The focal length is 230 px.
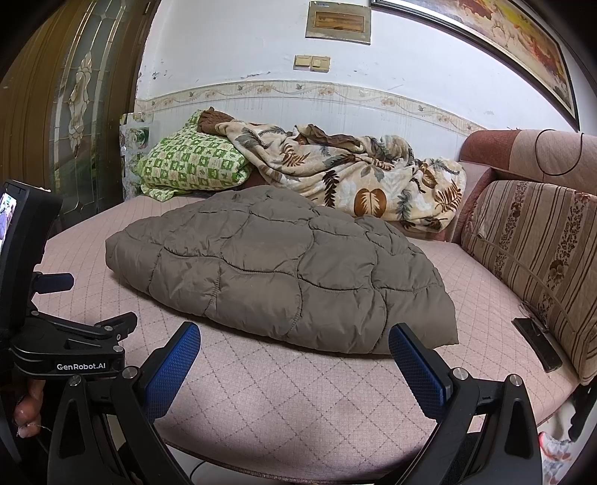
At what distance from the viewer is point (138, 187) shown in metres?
1.004

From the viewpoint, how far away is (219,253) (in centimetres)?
27.7

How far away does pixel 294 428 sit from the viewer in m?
0.172

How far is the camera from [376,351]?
0.233m

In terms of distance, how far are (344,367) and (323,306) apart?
0.262 ft

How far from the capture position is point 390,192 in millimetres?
720

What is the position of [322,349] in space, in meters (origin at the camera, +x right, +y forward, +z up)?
(0.031, 0.241, -0.103)

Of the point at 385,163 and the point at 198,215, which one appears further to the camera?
the point at 385,163

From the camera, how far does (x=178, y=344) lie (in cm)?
8.4

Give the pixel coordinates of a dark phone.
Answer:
[537, 343]

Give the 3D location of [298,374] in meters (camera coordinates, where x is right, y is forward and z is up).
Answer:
(0.005, 0.228, -0.128)

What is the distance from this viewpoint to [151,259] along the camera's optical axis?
266mm

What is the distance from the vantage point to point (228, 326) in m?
0.255

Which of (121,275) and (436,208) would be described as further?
(436,208)

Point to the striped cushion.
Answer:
(537, 254)

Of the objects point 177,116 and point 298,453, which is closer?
point 298,453

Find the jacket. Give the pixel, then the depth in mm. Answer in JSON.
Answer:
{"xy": [276, 261], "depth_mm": 272}

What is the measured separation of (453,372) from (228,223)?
302 millimetres

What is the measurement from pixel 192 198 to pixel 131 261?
0.616m

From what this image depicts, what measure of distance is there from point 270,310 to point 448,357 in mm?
260
